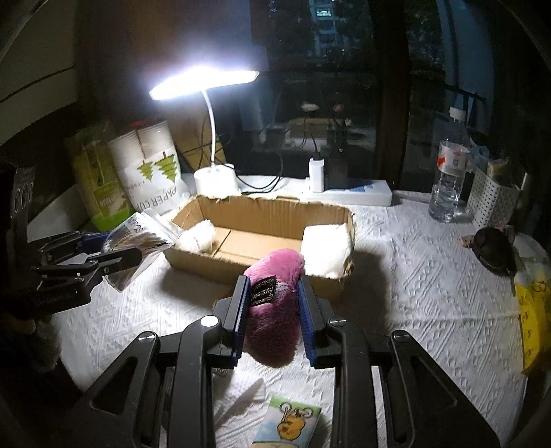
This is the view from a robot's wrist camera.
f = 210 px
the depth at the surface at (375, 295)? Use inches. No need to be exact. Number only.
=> 9
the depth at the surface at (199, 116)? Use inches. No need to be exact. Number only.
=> 19
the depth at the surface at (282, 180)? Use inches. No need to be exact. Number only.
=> 20
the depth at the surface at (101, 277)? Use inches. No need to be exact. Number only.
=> 5
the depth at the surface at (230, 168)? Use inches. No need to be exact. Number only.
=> 18
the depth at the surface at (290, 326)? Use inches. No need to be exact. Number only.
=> 4
